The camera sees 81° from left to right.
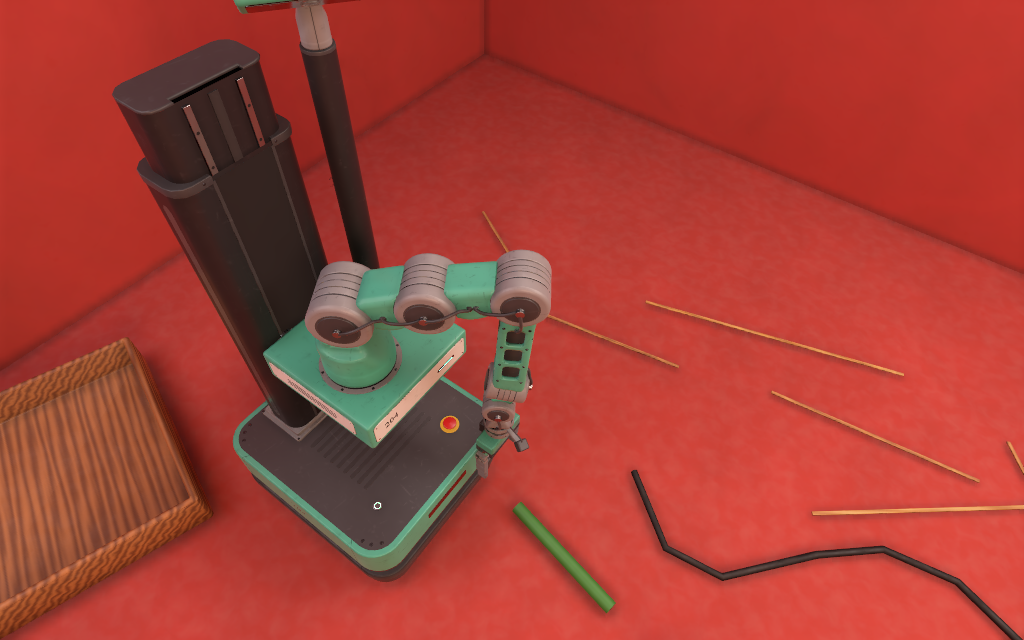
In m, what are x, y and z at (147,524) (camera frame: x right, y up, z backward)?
(-0.882, -0.495, -1.458)

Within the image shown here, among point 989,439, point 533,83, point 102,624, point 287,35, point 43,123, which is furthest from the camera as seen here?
point 533,83

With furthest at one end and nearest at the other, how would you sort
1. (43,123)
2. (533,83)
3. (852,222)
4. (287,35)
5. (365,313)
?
(533,83) > (852,222) > (287,35) > (43,123) > (365,313)

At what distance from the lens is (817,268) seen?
224.3 cm

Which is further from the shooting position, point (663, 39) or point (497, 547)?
point (663, 39)

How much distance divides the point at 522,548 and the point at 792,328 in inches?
47.06

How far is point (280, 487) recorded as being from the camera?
139.0cm

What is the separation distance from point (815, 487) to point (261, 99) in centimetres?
167.9

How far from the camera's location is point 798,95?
7.646 ft

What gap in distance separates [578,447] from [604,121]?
1660mm

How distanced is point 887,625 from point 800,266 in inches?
48.30

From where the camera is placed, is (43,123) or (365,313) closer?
(365,313)

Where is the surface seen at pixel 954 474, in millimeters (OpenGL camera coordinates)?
(1283, -448, -1747)

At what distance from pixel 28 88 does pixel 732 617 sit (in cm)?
223.2

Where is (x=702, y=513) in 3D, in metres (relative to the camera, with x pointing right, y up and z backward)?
(0.521, -0.529, -1.648)

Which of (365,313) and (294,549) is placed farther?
(294,549)

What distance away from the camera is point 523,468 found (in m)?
1.710

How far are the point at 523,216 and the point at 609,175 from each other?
0.454 m

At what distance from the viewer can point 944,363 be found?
1.992 metres

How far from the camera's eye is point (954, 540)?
1.627 meters

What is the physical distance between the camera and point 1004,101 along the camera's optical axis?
77.30 inches

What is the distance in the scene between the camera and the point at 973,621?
1502mm

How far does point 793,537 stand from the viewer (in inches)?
63.62
